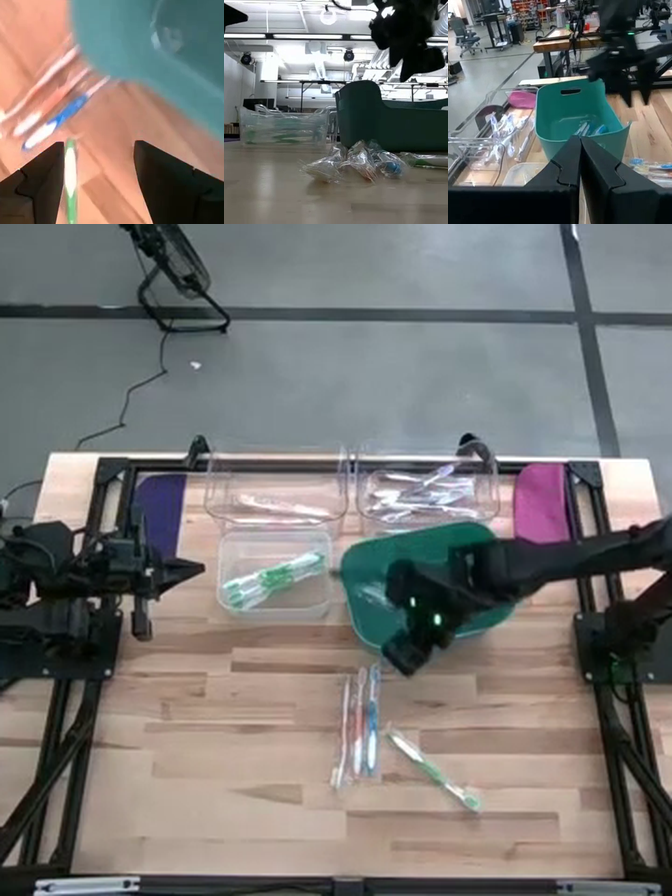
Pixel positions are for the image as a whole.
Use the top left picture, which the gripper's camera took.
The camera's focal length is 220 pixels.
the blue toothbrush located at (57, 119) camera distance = 10.0 inches
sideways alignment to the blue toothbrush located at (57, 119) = 1.5 inches left
